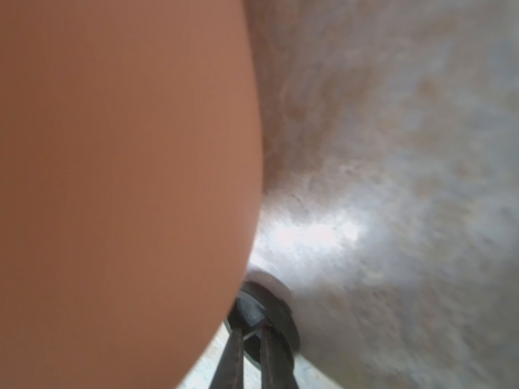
Measured left/right from the fingertips, the black round plug at <280, 315> sits 1 cm right.
